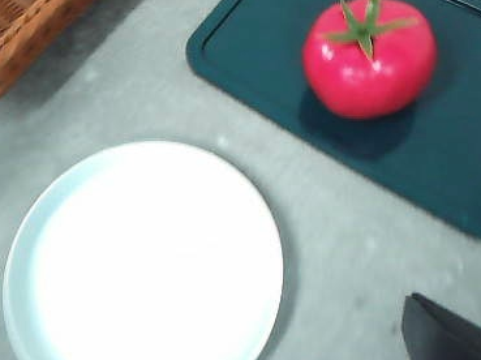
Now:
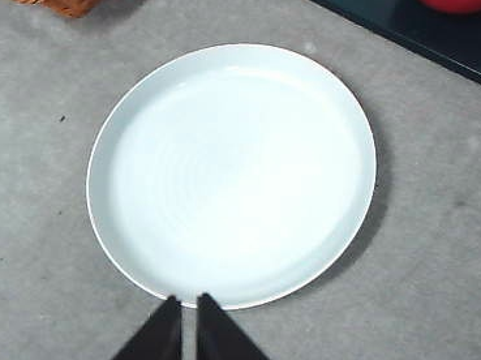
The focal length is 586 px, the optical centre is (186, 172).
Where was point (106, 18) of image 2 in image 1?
[22, 103]
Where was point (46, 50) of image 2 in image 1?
out of view
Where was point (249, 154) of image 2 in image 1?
[166, 254]
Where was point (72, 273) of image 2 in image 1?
out of view
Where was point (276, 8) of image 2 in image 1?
[191, 98]
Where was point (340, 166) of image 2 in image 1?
[251, 268]
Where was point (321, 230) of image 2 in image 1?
[234, 334]
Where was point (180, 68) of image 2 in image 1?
[97, 164]
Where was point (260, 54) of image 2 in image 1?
[174, 151]
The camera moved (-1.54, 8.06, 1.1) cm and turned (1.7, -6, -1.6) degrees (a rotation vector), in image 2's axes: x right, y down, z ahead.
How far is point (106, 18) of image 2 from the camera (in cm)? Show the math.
Match in image 1: (22, 103)
Lens distortion: small
With the camera's turn undone = (22, 103) rotated by (-1.7, 6, 1.6) degrees = (89, 118)
Parallax in y = 118 - 18 = 100 px
Pixels from centre = 118 - 172 = -54 px
Depth = (focal length * move down - pixels from centre * move ahead) / parallax = (586 * 8.06 - (-54) * 1.1) / 100 = (4723.16 - (-59.4)) / 100 = 4782.56 / 100 = 47.8 cm
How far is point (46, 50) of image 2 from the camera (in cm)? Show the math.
Match in image 1: out of view, so can't triangulate
Estimated depth ≈ 48.0 cm
